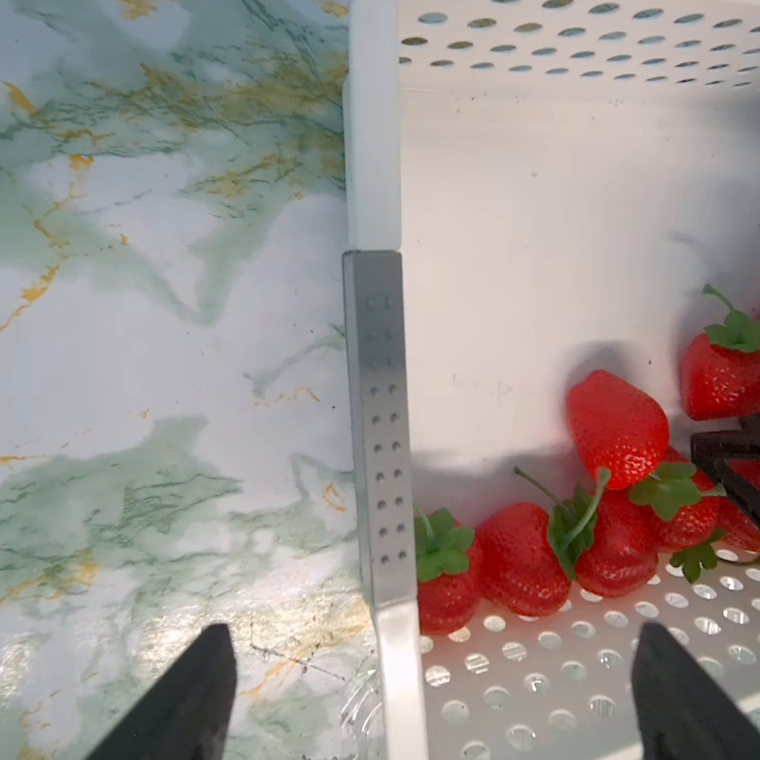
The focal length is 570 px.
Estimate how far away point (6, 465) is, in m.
0.179
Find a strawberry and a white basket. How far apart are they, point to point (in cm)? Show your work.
Strawberry: pixel (614, 420), depth ≈ 23.1 cm
White basket: pixel (614, 129), depth ≈ 24.4 cm
Offset in the image plane ≈ 11.4 cm
Depth offset = 24.4 - 23.1 = 1.3 cm
Total distance = sqrt(offset in the image plane^2 + depth offset^2) = sqrt(11.4^2 + 1.3^2) = 11.5 cm
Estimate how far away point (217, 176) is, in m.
0.191
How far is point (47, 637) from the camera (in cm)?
18.8
